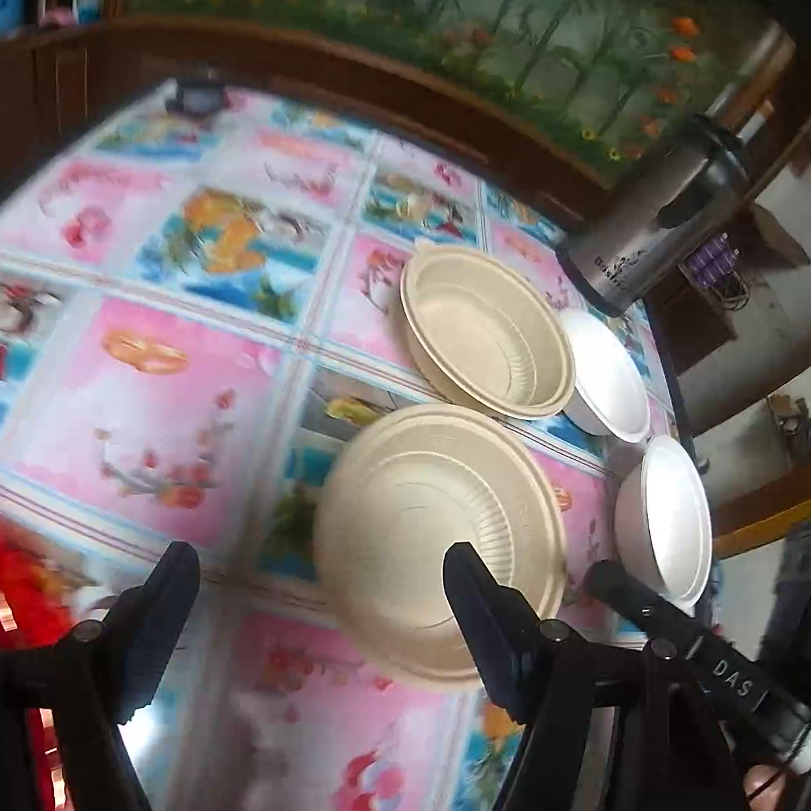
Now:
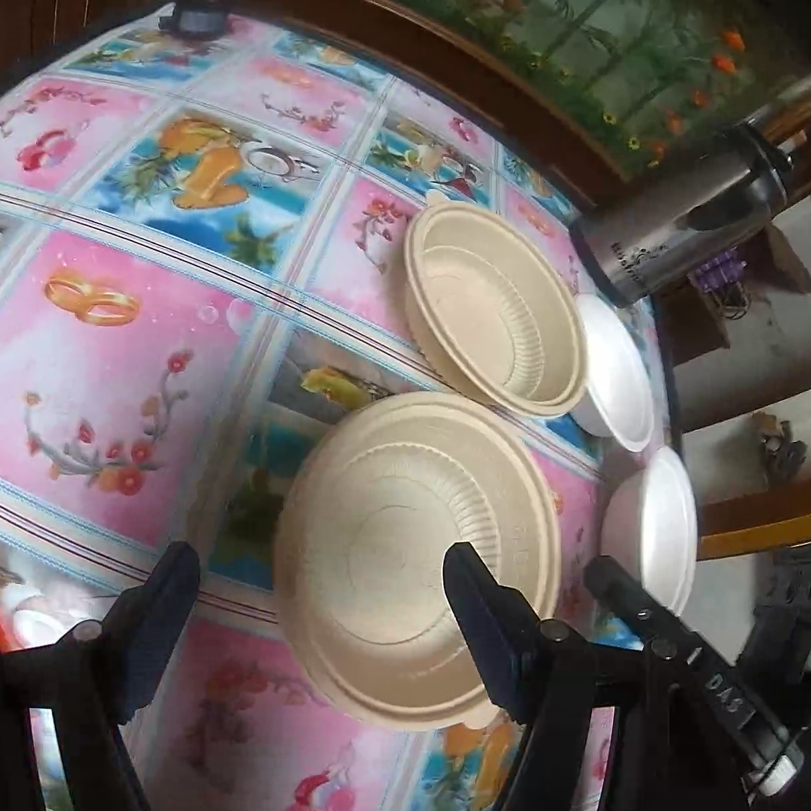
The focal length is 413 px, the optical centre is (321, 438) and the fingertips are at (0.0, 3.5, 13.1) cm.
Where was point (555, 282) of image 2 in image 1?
[539, 303]
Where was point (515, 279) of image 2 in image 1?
[503, 305]
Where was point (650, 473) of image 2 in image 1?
[652, 461]
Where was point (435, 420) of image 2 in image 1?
[436, 427]
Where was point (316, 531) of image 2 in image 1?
[346, 531]
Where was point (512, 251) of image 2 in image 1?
[497, 281]
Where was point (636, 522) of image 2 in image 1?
[643, 510]
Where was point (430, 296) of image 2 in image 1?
[426, 328]
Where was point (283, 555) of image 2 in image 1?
[321, 553]
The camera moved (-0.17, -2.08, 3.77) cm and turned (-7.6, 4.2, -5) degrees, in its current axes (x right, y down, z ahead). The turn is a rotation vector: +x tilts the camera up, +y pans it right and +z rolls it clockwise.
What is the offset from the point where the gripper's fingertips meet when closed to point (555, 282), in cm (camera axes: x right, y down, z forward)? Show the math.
In image 1: (539, 303)
Lens distortion: too large to triangulate
Estimated depth ≈ 24.0 cm
Right of the camera ≈ 16.4 cm
Down from the camera ≈ -11.0 cm
Offset = (right, down, depth) − fingertips = (16.4, -11.0, 24.0) − (0.0, 3.5, 13.1) = (16.4, -14.5, 10.9) cm
Is that point where the fingertips would close? no
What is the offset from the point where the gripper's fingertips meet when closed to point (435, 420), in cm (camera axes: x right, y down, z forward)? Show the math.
In image 1: (436, 427)
Lens distortion: small
With the camera's turn undone = (436, 427) rotated by (7.6, -4.2, 5) degrees = (408, 381)
Disparity in y = 381 − 420 = -39 px
Pixels from centre = 381 − 438 = -57 px
Depth = (focal length × move down − pixels from centre × move ahead) ÷ disparity = (413 × (-2.08) − (-57) × 3.77) ÷ (-39) = (-859.04 − (-214.89)) ÷ (-39) = -644.15 ÷ (-39) = 16.5 cm
Right of the camera ≈ 4.7 cm
Down from the camera ≈ -0.8 cm
Offset = (right, down, depth) − fingertips = (4.7, -0.8, 16.5) − (0.0, 3.5, 13.1) = (4.7, -4.3, 3.4) cm
Is that point where the fingertips would close? no
